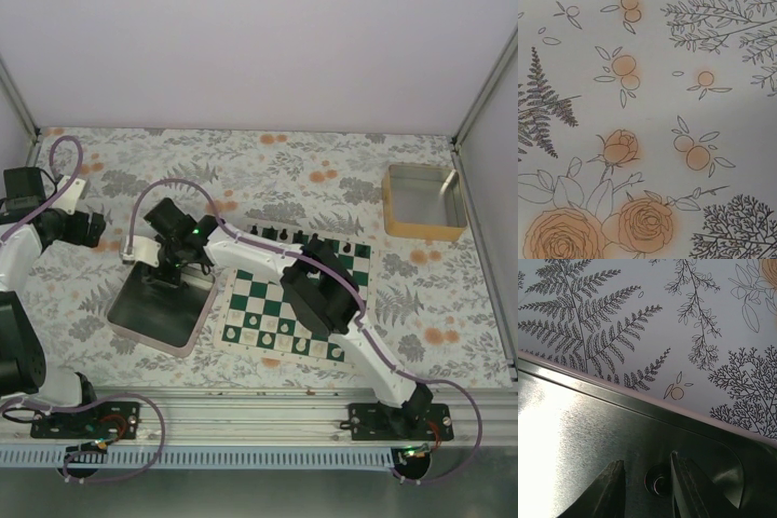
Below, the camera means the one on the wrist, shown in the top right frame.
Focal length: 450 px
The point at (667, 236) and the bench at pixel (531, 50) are 12 cm apart.
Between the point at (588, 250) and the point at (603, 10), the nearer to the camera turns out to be the point at (588, 250).
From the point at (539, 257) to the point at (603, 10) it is 13 cm.
